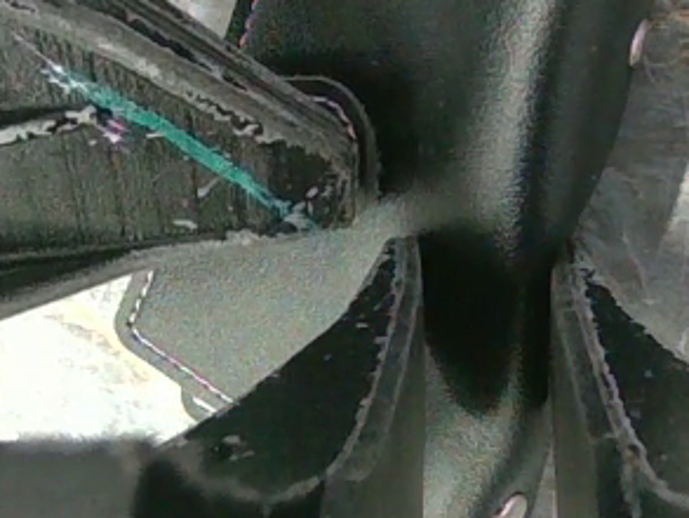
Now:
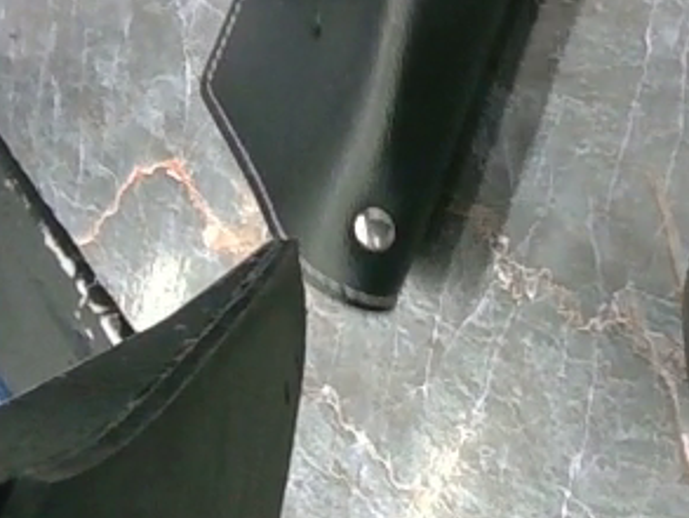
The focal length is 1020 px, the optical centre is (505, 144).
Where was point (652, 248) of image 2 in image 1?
out of view
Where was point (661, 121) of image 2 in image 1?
out of view
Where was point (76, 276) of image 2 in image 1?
out of view
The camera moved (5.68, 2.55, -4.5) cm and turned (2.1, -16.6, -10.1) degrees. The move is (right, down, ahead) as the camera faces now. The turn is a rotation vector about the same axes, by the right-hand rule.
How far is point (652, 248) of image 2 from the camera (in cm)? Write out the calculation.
In image 1: out of view, so can't triangulate
Estimated depth ≈ 16.1 cm
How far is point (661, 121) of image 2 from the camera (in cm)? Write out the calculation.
In image 1: out of view, so can't triangulate
Estimated depth ≈ 16.1 cm
